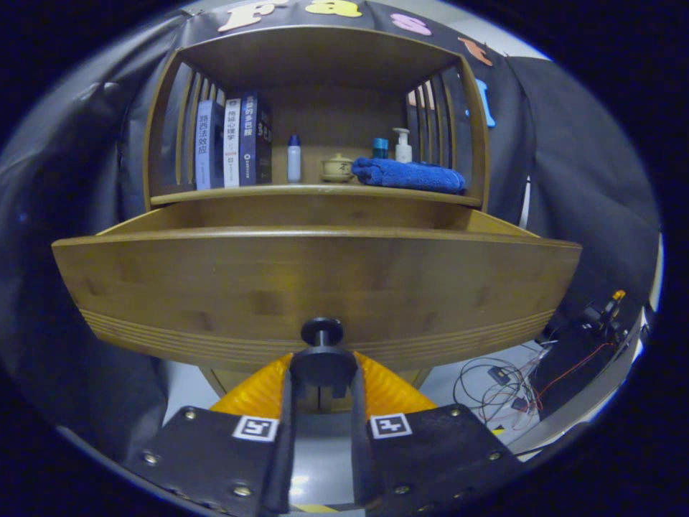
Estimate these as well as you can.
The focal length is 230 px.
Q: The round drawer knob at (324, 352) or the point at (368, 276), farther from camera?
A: Probably the point at (368, 276).
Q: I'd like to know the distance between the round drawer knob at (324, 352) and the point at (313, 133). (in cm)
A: 65.1 centimeters
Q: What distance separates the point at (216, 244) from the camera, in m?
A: 0.115 meters.
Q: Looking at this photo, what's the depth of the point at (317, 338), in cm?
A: Maybe 13.0 centimeters.
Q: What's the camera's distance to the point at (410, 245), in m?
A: Estimated at 0.129 meters.
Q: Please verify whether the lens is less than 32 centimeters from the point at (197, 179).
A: No.
